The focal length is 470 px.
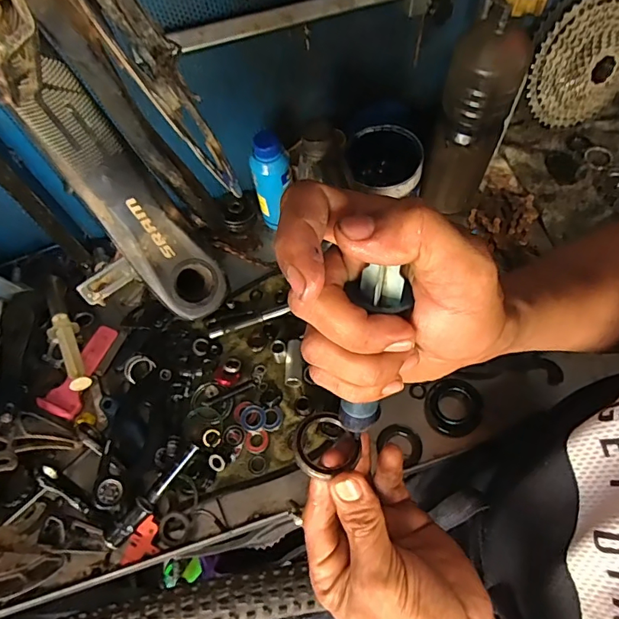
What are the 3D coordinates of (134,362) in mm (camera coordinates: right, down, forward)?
(-216, 65, 574)

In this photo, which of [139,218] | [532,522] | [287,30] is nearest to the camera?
[139,218]

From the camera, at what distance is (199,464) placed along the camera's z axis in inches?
20.42

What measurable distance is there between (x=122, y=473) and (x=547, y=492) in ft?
1.342

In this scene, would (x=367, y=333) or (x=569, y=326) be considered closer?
(x=367, y=333)

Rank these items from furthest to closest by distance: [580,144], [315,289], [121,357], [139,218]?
[580,144] > [121,357] > [139,218] > [315,289]

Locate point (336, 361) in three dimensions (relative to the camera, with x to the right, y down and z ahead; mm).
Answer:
(12, 23, 210)

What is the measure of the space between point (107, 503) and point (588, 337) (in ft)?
1.484

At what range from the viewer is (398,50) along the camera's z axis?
534 millimetres

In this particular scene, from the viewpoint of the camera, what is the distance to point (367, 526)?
0.840ft

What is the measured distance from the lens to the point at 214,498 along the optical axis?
0.506 m

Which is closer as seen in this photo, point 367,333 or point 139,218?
point 367,333

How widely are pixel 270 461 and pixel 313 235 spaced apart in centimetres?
39.7

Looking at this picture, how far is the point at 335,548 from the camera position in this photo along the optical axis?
276 mm

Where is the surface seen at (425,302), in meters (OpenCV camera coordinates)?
(0.049, -0.003, 0.196)

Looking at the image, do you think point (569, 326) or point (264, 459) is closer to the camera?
point (569, 326)

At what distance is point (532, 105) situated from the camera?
25.24 inches

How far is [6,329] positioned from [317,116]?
0.478 meters

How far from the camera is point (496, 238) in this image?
0.614m

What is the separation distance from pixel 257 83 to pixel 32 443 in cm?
47.5

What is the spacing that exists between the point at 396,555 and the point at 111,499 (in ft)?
1.082

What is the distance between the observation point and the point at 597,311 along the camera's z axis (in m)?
0.296

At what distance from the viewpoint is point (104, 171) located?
0.871 ft
